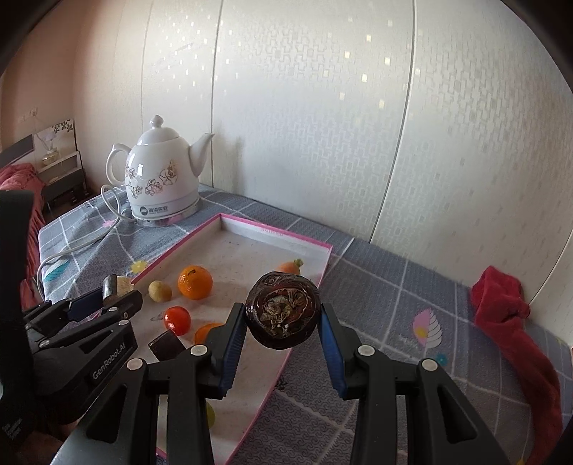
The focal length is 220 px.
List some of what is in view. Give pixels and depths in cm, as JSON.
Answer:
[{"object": "dark brown round fruit", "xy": [283, 309], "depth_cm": 10.7}, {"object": "panelled wall", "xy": [322, 125], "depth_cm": 31.4}]

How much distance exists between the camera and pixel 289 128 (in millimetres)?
347

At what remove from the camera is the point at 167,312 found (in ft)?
0.639

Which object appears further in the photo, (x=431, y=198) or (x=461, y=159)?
(x=431, y=198)

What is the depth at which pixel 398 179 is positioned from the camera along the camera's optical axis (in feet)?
0.968

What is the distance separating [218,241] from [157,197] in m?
0.138

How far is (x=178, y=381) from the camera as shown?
0.189ft

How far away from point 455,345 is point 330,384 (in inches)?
7.10

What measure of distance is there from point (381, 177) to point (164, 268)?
342mm

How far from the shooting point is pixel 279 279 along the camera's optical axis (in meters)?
0.117

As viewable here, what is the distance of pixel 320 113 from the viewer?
305 mm

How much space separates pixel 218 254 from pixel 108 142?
1.123 metres

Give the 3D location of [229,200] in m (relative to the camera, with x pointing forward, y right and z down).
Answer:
(0.446, -0.111, -0.103)

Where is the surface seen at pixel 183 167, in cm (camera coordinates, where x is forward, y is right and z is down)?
(33.8, -17.1, -14.3)

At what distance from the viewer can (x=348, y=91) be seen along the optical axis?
0.262 metres

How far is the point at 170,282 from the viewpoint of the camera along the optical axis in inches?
9.97

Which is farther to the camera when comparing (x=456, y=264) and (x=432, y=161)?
(x=456, y=264)

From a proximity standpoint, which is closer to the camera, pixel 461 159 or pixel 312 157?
pixel 461 159
